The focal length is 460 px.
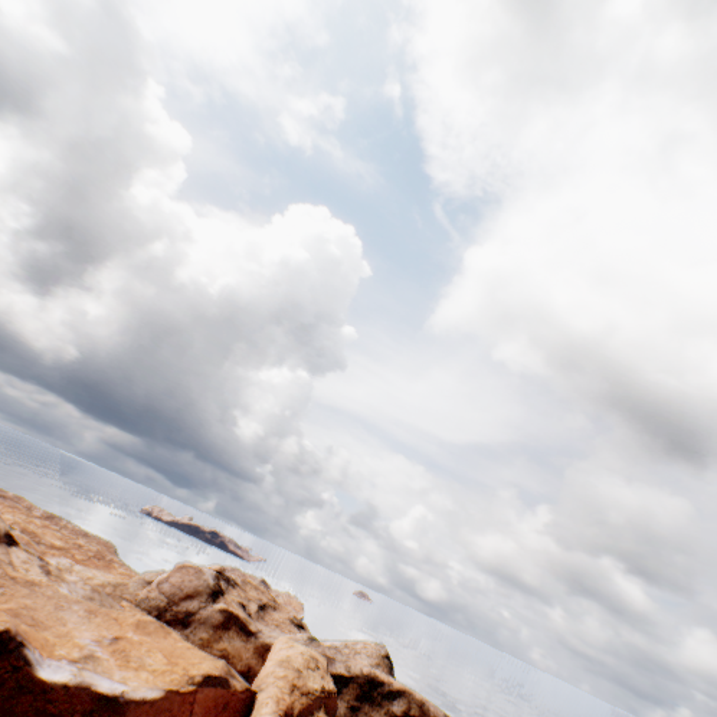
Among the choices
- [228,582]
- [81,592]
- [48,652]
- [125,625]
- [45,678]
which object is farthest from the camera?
[228,582]

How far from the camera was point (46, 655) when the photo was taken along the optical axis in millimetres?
20817

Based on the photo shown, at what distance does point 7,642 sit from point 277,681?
16.5 m

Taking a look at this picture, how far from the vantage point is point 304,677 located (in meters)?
32.5

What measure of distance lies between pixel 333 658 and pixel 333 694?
8461 millimetres

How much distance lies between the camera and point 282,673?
102ft

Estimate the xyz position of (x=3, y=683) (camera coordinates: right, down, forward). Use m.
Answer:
(-14.21, 12.91, 19.17)

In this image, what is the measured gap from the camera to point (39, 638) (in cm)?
2160

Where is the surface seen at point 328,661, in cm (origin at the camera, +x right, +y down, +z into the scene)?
(-260, 2576, 4126)

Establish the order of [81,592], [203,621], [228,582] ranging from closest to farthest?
[81,592] → [203,621] → [228,582]

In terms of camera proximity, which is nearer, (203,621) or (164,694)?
(164,694)

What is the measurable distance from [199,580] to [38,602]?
19540mm

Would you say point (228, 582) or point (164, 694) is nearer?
point (164, 694)

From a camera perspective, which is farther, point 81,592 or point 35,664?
point 81,592

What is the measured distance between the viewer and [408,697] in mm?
39757

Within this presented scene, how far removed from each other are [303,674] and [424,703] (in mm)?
13434

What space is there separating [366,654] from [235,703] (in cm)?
2047

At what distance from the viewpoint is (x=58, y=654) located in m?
21.8

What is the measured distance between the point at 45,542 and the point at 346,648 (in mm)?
31560

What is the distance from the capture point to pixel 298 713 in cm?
2959

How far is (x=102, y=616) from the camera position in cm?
2847

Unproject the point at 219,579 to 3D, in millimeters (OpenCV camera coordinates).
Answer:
(-13726, 21574, 46698)

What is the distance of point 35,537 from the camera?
46.6 metres
